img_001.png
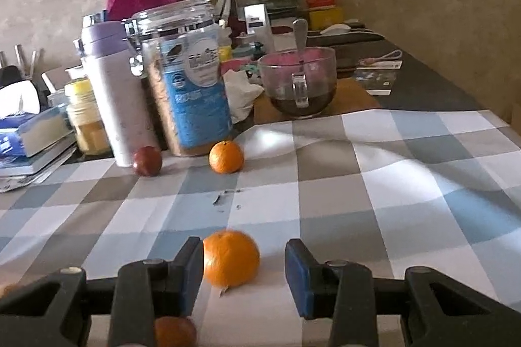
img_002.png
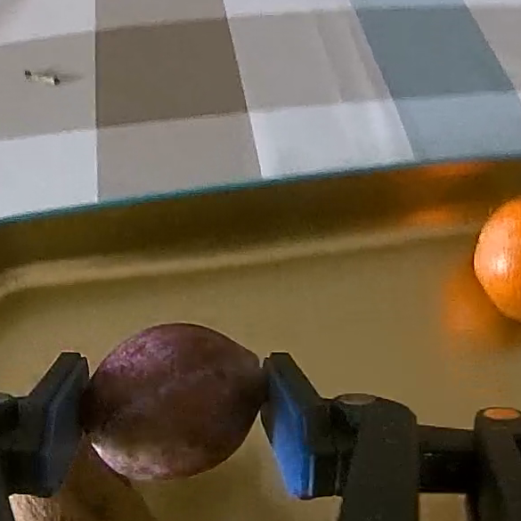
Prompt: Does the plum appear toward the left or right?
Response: Left

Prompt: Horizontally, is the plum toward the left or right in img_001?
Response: Left

